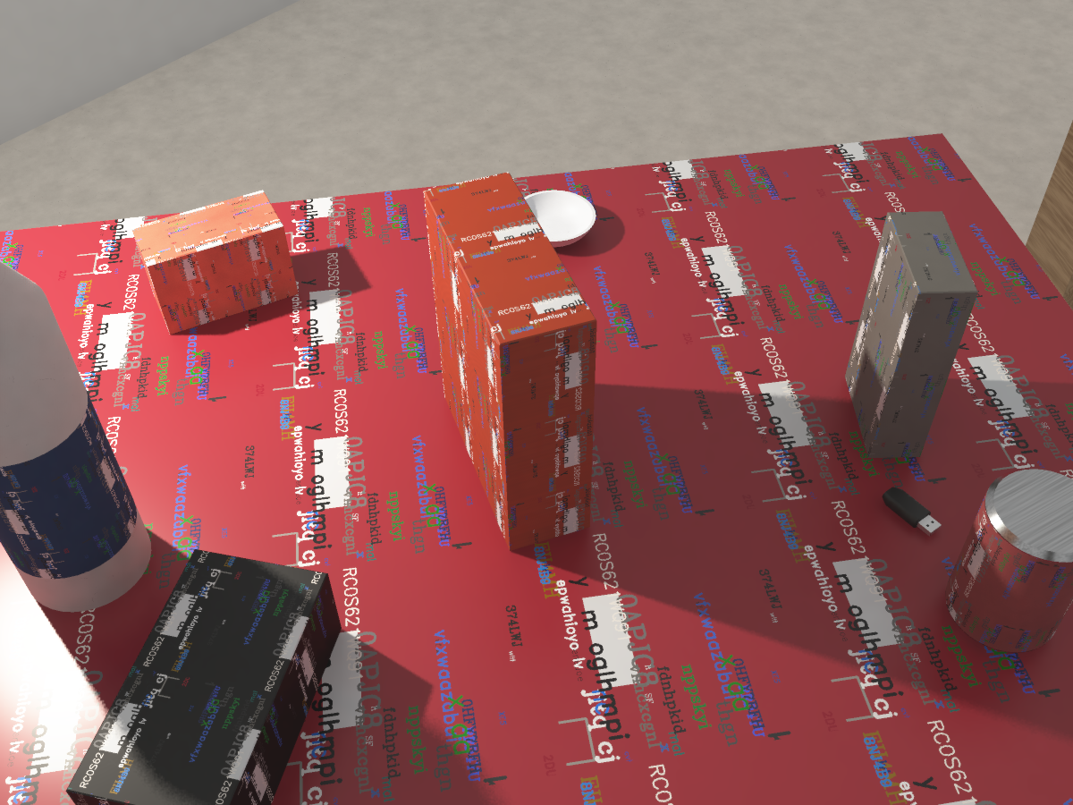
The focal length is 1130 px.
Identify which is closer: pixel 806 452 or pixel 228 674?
pixel 228 674

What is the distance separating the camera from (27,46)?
282.3 centimetres

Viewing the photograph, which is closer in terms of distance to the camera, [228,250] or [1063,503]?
[1063,503]

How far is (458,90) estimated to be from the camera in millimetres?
3042

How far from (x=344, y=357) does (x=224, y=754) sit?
0.399 meters

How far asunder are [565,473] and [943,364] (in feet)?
0.922

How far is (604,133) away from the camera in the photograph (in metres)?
2.890

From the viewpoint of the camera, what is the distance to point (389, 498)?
855 mm

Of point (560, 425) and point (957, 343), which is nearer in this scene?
point (560, 425)

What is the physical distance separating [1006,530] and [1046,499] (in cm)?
3.9

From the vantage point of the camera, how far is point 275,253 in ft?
3.211

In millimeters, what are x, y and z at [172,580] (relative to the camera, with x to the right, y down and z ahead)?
(-260, 127, 806)

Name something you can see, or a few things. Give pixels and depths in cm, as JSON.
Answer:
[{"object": "box", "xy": [216, 260], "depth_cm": 95.6}]

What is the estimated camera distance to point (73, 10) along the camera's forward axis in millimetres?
2871

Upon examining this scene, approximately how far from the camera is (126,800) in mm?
625

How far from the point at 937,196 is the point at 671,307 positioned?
318 mm

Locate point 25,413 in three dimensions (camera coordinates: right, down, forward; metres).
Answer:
(-0.298, 0.007, 0.658)

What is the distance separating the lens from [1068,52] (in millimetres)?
3140
